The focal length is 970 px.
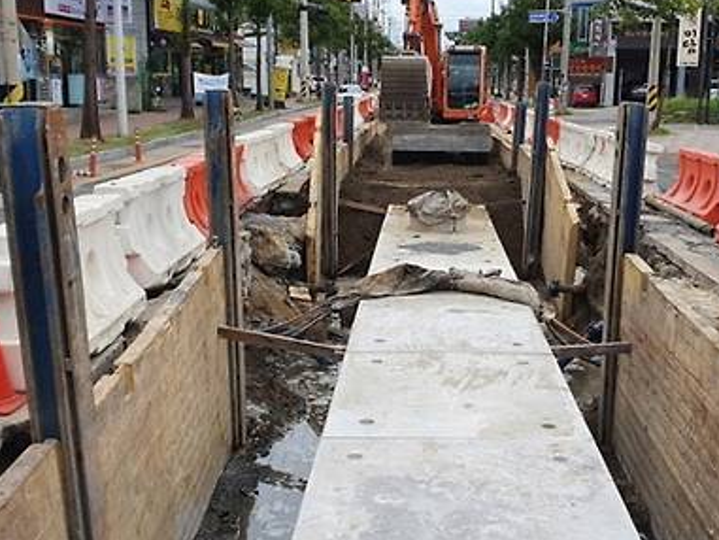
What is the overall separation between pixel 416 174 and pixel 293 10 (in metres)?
24.2

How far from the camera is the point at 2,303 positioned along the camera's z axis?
189 inches

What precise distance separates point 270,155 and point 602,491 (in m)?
10.2

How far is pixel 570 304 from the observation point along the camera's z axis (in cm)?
1096

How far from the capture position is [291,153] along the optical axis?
1569 centimetres

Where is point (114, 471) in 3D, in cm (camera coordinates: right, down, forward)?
(-113, 94, 468)

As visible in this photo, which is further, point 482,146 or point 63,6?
point 63,6

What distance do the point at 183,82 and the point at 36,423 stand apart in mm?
29822

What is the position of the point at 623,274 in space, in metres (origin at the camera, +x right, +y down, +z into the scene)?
(2.12, 0.04, 7.68)

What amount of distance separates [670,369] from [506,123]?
18778 millimetres

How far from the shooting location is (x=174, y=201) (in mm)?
8123

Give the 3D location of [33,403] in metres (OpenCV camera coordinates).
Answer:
(-1.28, 0.53, 4.00)

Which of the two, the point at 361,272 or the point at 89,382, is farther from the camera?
the point at 361,272

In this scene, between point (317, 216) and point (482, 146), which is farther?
point (482, 146)

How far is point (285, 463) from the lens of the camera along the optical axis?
7583mm

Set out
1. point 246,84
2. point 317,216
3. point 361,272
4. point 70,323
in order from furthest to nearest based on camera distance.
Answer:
point 246,84 → point 361,272 → point 317,216 → point 70,323

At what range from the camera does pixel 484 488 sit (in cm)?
468

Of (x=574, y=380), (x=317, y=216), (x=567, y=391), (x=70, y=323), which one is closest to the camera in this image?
(x=70, y=323)

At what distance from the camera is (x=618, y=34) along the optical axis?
53.1m

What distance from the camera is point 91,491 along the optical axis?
419cm

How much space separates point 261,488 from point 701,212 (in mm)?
5822

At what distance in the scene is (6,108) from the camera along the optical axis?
12.4 feet

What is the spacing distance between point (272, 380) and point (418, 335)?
2.39 m
